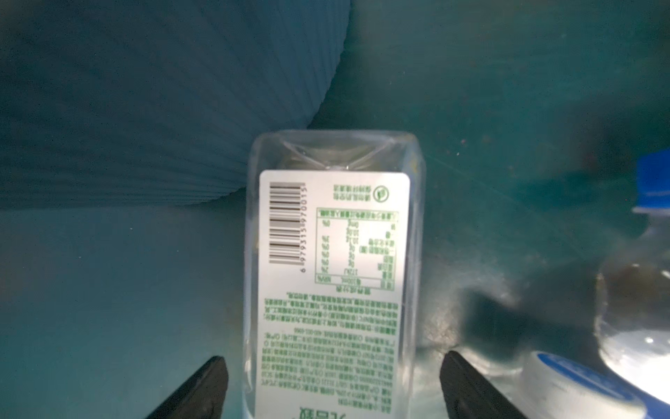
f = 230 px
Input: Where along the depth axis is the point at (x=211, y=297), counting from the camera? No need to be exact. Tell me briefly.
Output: Close to 14 cm.
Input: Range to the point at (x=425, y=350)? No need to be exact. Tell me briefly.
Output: It's roughly 12 cm from the lens.
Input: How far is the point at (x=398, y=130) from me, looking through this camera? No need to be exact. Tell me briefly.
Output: It's 12 cm away.
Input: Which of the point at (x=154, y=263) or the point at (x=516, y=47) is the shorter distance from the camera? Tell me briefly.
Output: Going with the point at (x=516, y=47).
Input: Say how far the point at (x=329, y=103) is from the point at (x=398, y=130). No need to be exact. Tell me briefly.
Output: About 4 cm, straight-line.
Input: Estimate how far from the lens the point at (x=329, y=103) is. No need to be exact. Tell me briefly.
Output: It's about 12 cm away.
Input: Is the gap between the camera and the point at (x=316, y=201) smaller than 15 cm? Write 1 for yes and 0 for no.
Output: 1
